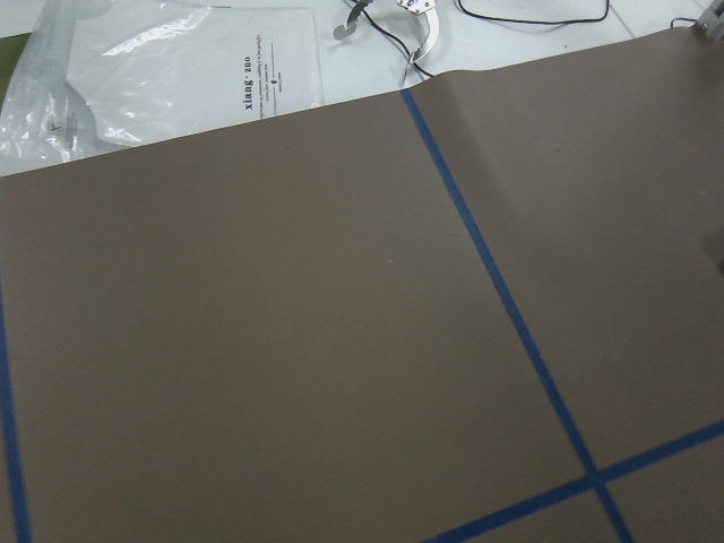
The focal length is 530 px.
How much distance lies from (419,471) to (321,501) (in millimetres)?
75

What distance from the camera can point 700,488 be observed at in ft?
1.31

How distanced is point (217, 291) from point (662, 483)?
380 millimetres

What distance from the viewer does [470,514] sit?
0.38m

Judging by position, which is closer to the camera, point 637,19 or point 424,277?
point 424,277

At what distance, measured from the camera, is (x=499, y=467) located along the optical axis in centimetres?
39.6

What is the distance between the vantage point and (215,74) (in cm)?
64.7

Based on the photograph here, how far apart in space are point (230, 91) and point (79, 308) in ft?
1.10

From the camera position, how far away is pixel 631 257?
47.7 cm

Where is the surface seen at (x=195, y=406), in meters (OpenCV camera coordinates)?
(-0.127, 0.100, 0.400)

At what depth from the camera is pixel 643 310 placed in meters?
0.46

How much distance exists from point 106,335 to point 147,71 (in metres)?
0.37

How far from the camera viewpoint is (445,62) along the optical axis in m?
0.69

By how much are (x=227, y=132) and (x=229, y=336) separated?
0.665 feet

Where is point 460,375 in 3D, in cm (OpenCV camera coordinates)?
(7.9, 8.1, 42.3)

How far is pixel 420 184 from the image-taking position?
49.3 cm

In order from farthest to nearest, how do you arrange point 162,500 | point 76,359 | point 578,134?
point 578,134 > point 76,359 > point 162,500

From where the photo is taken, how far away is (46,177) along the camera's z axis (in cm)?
47.1

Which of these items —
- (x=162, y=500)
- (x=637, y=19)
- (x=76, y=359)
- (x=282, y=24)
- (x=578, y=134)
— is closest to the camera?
(x=162, y=500)

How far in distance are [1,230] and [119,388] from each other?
0.592 ft

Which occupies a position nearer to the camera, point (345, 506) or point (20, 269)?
point (345, 506)

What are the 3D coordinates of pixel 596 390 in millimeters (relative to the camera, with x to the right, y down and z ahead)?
(189, 94, 424)

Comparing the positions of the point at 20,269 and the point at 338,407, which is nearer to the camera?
the point at 338,407
